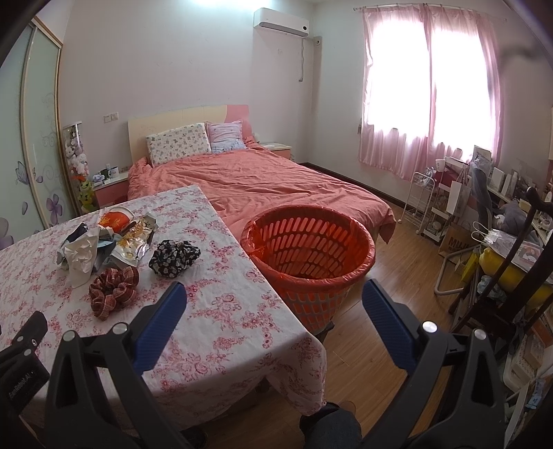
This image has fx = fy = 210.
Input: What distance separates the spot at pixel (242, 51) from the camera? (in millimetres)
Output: Approximately 2023 mm.
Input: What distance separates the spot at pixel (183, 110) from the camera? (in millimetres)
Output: Approximately 1981 mm.
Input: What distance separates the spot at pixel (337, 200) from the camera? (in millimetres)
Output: Approximately 1176 mm.
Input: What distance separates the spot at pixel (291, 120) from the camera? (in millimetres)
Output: Approximately 2929 mm.
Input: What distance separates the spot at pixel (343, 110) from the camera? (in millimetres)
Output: Approximately 2562 mm.
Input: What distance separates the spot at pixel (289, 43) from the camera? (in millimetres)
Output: Approximately 2252 mm.
